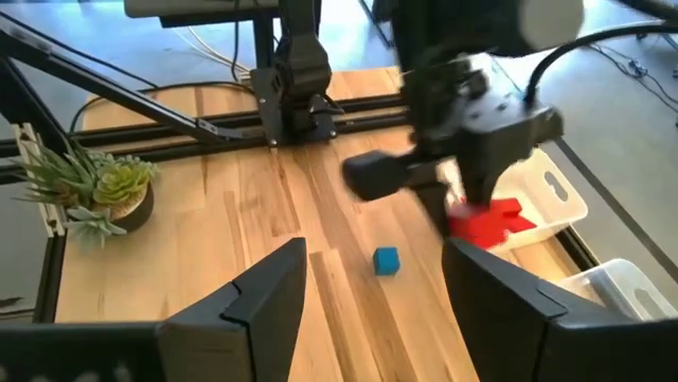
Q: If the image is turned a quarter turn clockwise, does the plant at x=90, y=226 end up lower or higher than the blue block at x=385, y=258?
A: Higher.
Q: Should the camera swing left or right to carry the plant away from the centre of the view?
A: Right.
